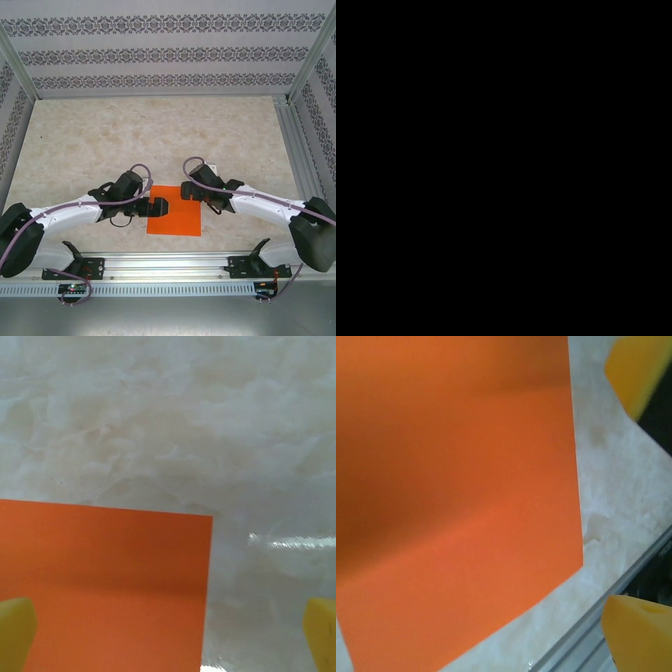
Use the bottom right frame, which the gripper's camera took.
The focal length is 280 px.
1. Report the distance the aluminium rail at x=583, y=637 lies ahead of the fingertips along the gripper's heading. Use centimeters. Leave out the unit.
11
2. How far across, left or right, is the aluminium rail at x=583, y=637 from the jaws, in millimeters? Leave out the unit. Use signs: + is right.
110
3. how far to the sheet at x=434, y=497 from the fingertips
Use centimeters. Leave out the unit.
7
